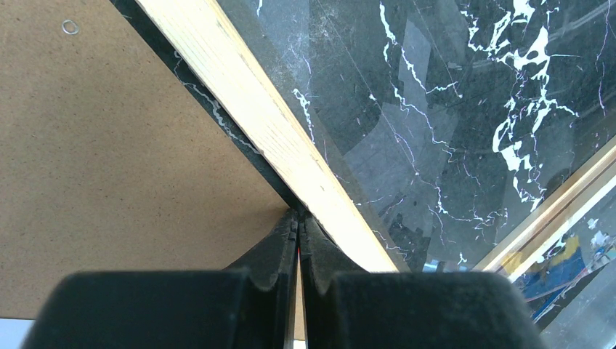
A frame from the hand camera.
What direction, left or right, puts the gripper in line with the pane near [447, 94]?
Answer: right
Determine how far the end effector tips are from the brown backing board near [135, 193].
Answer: 7.0 cm
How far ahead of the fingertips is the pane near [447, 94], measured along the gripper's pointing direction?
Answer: 5.7 cm
